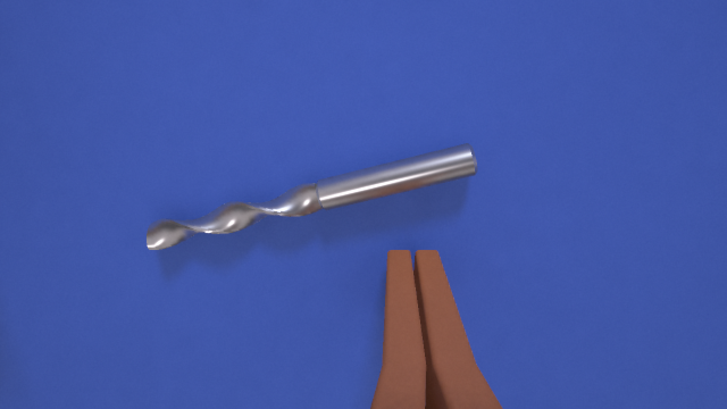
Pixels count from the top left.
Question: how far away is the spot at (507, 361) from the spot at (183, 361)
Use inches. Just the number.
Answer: 3.0

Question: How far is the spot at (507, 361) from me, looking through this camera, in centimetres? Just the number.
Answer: 11.0

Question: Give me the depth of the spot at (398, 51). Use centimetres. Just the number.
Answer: 7.2

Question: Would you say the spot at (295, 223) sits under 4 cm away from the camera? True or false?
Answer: False.

